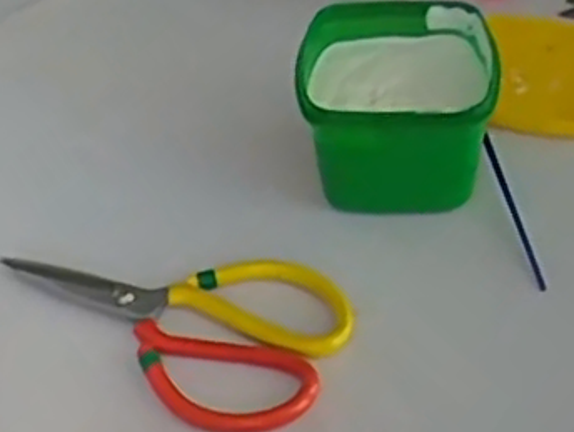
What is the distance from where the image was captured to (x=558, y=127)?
0.62m

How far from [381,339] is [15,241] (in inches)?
11.51

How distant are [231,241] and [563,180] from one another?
19.8 cm

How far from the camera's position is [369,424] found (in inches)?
18.35

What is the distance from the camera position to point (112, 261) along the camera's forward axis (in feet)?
2.12

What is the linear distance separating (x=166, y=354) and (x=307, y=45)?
20.7 cm

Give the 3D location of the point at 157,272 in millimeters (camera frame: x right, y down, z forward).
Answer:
(-80, 35, 626)

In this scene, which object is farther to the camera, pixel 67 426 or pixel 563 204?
pixel 563 204

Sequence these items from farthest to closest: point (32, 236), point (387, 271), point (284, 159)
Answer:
point (32, 236), point (284, 159), point (387, 271)

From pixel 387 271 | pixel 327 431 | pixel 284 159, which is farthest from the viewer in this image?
pixel 284 159

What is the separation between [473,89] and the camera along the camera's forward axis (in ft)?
1.89

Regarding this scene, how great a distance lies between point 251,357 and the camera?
1.661 ft

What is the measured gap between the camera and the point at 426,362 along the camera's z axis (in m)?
0.49

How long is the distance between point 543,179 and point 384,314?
0.14m

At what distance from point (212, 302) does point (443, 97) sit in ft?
0.59

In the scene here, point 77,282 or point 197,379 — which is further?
point 77,282

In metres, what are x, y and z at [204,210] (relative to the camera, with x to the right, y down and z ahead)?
(-0.051, -0.003, 0.625)

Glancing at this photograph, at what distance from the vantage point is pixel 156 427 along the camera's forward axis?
1.588ft

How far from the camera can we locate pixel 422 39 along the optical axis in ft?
1.95

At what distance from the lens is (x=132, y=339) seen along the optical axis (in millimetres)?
523

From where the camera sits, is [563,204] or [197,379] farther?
[563,204]

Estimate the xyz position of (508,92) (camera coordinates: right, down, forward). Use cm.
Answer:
(14.3, -8.0, 64.6)

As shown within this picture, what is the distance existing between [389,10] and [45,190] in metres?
0.26
